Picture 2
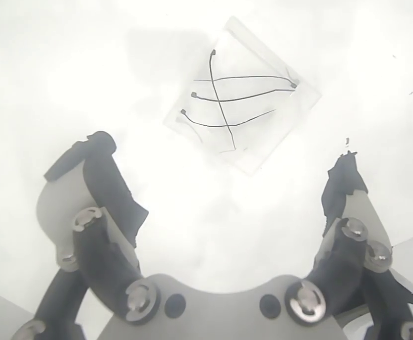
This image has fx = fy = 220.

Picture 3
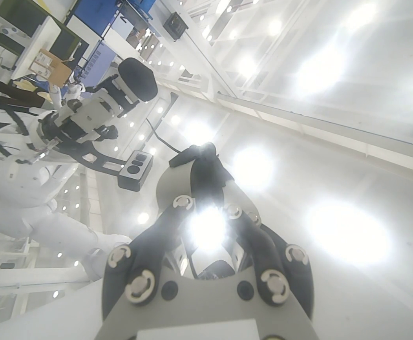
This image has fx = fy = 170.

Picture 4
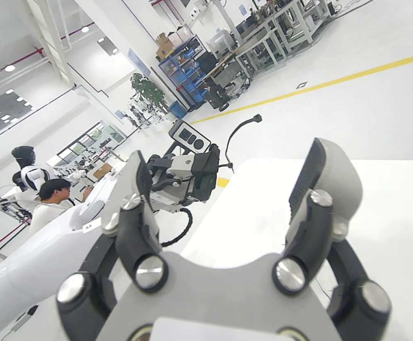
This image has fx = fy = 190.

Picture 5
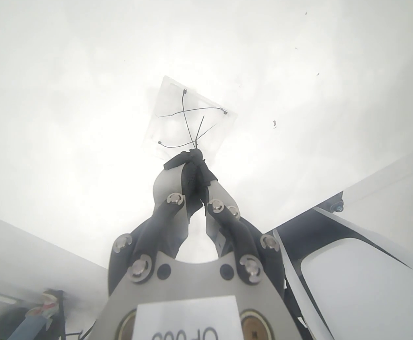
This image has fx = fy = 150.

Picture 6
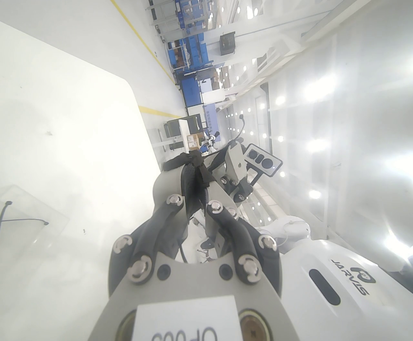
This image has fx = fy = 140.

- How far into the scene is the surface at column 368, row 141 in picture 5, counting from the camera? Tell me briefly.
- 258 mm from the camera.
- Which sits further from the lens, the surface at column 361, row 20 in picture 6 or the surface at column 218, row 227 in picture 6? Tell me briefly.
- I'd go with the surface at column 361, row 20 in picture 6.
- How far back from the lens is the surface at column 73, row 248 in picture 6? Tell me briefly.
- Roughly 279 mm.
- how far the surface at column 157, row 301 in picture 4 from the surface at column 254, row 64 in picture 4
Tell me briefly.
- Looks like 4540 mm.
